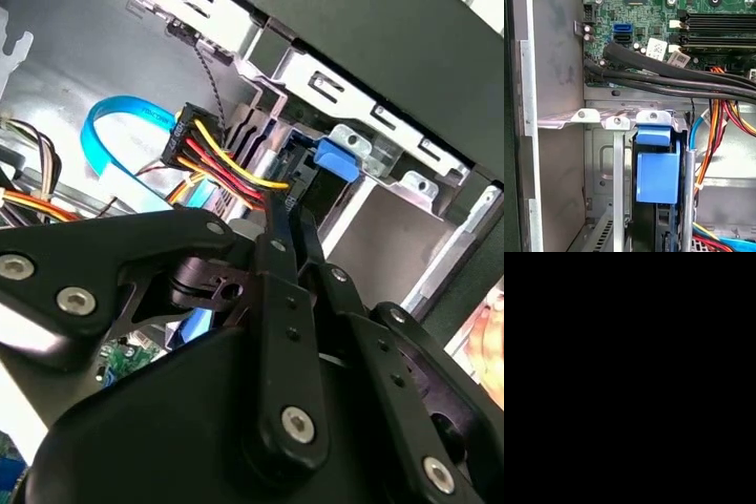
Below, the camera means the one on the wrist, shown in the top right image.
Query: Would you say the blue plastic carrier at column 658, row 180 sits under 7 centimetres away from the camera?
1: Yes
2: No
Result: 2
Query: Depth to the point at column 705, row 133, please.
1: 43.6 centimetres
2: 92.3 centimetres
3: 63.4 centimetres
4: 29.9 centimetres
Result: 4
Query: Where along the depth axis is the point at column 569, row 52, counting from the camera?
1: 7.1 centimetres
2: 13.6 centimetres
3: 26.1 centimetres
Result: 3
